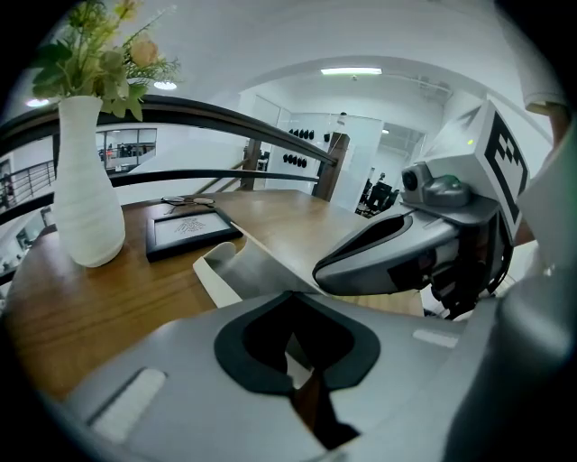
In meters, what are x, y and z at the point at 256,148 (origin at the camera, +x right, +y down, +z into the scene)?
(-0.547, -1.272, 1.950)

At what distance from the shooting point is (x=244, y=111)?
228.6cm

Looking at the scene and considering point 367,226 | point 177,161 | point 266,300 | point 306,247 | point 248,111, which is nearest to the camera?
point 266,300

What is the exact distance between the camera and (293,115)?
3.223 meters

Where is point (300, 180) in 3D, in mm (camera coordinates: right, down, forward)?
(68, -336, 914)

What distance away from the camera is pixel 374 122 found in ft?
7.251

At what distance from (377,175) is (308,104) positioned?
2881mm

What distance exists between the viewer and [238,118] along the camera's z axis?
1.281ft

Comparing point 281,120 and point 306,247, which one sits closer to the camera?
point 306,247

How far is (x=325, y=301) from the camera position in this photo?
0.085 metres

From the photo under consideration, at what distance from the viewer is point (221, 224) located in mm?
227

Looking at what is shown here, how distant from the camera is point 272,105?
2.758 metres

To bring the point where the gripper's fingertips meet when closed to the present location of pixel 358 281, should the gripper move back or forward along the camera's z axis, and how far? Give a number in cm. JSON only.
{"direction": "back", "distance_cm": 3.0}

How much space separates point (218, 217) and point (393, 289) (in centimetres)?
27.7

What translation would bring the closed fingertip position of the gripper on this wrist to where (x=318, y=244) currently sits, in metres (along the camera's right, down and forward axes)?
(0.047, -0.020, 0.154)

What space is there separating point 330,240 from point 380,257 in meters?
0.224

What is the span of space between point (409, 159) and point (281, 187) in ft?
12.622

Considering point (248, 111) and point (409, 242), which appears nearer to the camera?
point (409, 242)

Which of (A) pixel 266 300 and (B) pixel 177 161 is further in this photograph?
(B) pixel 177 161

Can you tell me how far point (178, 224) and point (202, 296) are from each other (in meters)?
0.150

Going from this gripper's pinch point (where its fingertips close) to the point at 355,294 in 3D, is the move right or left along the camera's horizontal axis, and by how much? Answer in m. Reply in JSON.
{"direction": "right", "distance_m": 0.037}

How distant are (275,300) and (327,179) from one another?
1382 mm

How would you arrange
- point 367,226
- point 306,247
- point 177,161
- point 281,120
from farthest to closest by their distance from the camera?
point 281,120 → point 177,161 → point 306,247 → point 367,226

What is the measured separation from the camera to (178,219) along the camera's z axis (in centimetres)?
20.4

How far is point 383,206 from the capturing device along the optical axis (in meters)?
3.467

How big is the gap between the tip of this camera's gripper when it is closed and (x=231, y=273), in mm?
88

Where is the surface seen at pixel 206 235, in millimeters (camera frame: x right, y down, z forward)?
(-127, 11, 187)
